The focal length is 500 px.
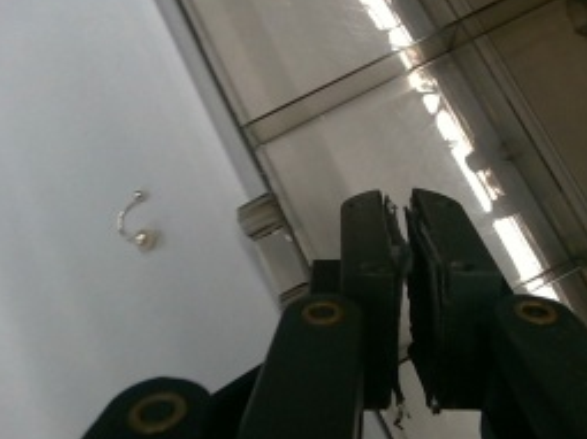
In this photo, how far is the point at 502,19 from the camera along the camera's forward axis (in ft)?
0.47

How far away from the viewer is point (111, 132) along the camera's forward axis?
158mm

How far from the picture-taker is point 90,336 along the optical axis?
0.15 metres

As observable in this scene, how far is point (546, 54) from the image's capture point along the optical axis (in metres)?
0.14

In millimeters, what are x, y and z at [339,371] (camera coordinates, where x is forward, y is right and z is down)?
(59, 6, 18)

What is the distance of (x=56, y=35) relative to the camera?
16.5 centimetres

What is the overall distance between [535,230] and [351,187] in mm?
55

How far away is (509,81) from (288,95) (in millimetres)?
67

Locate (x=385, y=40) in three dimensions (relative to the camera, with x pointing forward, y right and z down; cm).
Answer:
(15.1, 2.9, -5.6)

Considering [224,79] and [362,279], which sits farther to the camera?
[224,79]

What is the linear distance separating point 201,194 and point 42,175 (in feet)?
0.16

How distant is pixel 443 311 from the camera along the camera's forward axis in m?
0.07

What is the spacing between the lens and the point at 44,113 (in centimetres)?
16.2

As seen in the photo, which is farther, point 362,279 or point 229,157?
point 229,157

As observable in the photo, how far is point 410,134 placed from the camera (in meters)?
0.15

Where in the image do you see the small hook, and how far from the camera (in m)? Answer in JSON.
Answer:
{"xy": [143, 242], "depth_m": 0.152}

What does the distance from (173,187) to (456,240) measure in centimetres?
9.8

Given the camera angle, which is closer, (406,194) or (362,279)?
(362,279)
